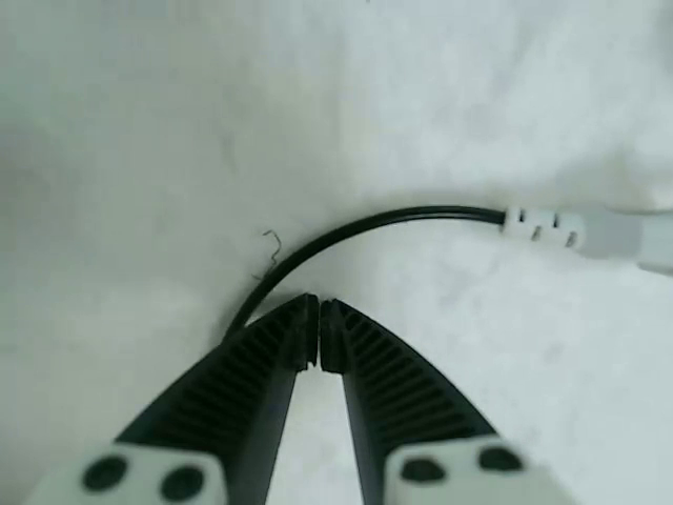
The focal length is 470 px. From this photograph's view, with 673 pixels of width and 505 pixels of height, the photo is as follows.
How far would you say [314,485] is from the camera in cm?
16.7

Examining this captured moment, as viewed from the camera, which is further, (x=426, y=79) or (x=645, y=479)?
(x=645, y=479)

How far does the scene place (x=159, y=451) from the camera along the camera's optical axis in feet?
0.254

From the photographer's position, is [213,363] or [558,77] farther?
[558,77]

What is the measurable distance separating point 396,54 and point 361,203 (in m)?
0.042

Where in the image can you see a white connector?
(631, 237)

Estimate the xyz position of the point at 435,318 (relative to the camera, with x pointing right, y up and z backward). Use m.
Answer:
(0.029, -0.021, -0.156)

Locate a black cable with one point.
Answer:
(355, 226)

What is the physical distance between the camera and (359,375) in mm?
102

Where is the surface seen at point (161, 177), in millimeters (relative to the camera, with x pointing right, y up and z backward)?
(-51, 21, -132)

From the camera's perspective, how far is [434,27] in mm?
127

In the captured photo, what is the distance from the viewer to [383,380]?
0.100 metres

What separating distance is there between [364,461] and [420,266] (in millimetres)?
71

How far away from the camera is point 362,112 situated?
0.432 ft

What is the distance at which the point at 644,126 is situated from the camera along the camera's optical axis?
141 mm

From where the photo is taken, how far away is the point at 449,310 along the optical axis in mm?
155

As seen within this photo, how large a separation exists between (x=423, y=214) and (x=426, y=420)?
0.224ft

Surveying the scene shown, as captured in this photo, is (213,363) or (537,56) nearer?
(213,363)

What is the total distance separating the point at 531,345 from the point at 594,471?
0.193ft
